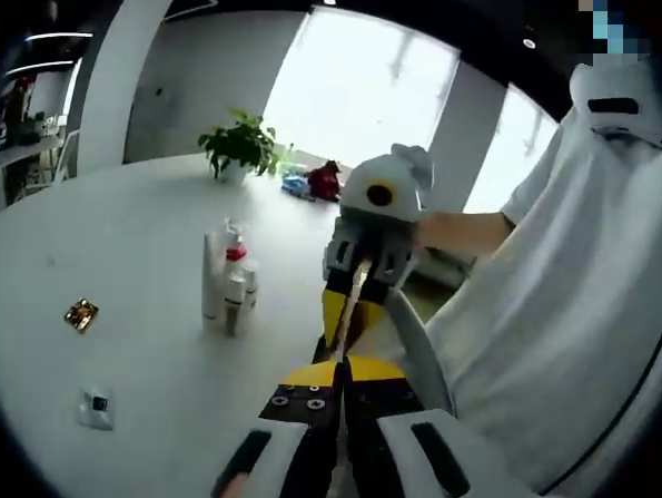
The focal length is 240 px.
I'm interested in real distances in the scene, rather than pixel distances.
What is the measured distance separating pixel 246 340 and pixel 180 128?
3.130 m

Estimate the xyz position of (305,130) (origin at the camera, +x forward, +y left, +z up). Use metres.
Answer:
(2.312, 0.276, 1.274)

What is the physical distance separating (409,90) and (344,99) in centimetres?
71.9

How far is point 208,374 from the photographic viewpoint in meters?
0.266

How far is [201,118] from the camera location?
224.1 centimetres

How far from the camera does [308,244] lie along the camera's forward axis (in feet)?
2.419

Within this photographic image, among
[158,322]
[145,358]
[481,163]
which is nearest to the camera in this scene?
[145,358]

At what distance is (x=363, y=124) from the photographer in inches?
87.28

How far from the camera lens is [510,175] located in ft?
6.840

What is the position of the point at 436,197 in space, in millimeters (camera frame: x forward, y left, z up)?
(2322, -1141, 552)

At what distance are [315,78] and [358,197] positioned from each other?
2.581 metres

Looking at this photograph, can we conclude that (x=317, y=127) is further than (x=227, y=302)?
Yes

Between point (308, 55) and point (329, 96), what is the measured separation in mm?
597

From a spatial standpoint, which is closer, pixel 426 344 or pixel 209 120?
pixel 426 344

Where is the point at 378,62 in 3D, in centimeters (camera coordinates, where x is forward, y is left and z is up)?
(190.3, -51.3, 198.8)

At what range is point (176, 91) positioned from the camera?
2.058 m

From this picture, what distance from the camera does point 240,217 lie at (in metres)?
0.735

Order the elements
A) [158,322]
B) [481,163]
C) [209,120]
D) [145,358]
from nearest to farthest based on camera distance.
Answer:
[145,358], [158,322], [481,163], [209,120]

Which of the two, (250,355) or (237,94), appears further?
(237,94)

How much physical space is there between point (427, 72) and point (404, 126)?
0.734m

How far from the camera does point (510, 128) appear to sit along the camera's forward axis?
1.868 meters

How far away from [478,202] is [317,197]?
205.7 cm

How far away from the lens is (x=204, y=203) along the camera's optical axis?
0.738 meters
